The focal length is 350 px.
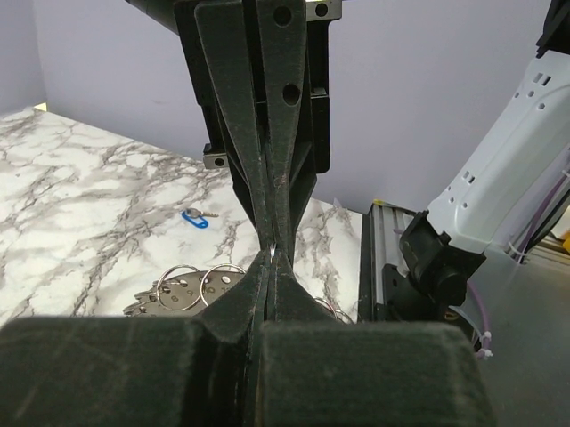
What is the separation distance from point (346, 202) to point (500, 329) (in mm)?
365

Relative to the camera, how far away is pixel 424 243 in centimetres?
39.9

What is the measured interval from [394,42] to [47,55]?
68.2 centimetres

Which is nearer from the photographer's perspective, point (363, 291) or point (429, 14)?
point (363, 291)

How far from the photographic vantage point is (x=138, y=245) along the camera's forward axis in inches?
18.22

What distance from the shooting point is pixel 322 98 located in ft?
0.618

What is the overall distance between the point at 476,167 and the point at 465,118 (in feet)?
1.041

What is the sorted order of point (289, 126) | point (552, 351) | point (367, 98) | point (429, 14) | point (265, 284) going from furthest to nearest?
point (367, 98) → point (429, 14) → point (552, 351) → point (289, 126) → point (265, 284)

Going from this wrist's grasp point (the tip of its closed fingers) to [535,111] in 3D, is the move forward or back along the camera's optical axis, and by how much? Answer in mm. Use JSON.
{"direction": "forward", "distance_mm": 156}

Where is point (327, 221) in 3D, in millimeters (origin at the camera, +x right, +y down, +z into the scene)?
(72, 6, 634)

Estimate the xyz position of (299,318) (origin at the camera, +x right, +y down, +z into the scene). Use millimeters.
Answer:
(3, 23, 81)

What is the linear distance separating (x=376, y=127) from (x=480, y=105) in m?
0.179

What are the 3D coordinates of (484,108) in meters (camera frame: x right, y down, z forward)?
(0.344, -0.191, 0.601)

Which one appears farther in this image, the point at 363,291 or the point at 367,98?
the point at 367,98

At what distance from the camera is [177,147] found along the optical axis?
0.753 meters

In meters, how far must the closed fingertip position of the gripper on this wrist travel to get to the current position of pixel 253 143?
0.054

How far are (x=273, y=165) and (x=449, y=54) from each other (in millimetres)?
552

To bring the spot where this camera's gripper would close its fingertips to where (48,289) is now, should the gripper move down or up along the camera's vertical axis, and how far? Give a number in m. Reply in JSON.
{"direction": "down", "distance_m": 0.059}

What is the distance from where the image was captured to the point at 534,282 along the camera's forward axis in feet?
2.072

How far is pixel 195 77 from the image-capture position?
17.6 cm

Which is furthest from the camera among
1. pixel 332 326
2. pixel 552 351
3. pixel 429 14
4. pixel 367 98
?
pixel 367 98

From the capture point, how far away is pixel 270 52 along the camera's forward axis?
14.8 centimetres

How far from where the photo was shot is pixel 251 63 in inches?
6.08

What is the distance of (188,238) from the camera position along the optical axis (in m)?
0.500

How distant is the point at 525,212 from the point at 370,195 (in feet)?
0.967

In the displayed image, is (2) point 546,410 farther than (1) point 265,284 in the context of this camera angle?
Yes

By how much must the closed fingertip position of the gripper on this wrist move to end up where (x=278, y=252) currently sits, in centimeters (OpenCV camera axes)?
(0.3, -0.4, -0.3)
